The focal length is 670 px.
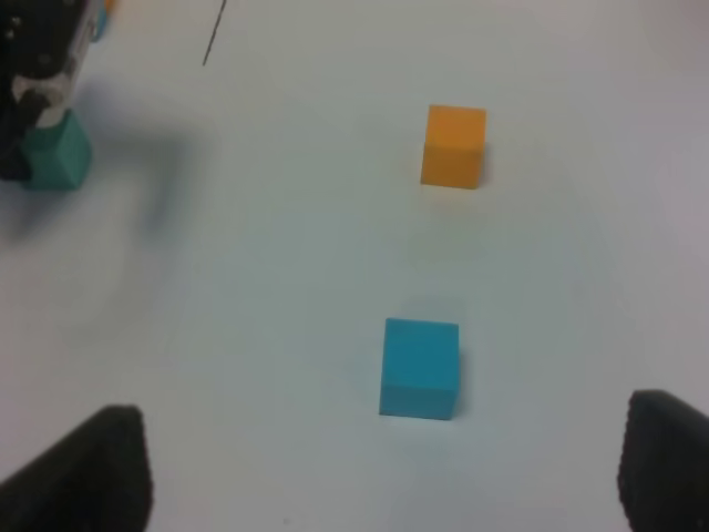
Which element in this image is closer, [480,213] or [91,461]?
[91,461]

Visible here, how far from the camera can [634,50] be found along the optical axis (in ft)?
1.954

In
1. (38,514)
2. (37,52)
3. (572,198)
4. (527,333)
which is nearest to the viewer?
(38,514)

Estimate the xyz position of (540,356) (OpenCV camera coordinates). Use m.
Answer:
(0.110, 0.054, 0.408)

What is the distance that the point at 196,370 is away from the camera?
1.320ft

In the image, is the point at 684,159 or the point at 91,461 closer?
the point at 91,461

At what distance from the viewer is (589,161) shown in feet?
1.675

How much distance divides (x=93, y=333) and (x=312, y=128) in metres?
0.229

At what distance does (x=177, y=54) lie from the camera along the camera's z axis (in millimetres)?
592

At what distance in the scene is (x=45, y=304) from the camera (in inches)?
16.99

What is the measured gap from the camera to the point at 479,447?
1.225 ft

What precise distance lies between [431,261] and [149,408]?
0.655ft

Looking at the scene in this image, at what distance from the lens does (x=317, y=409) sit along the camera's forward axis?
0.387 meters

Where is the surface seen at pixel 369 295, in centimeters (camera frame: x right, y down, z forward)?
(0.8, 1.8, 43.6)

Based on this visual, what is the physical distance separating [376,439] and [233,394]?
87mm

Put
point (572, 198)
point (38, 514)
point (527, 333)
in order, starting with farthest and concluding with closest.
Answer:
1. point (572, 198)
2. point (527, 333)
3. point (38, 514)

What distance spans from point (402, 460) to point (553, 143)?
282mm

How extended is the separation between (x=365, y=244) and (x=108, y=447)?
14.34 inches

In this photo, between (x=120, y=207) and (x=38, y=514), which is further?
(x=120, y=207)

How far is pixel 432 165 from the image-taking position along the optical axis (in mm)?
479

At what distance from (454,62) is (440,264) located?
0.728 feet

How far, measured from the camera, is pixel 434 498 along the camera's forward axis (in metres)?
0.357

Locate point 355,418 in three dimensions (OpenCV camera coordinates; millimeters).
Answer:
(-1, 86, 384)
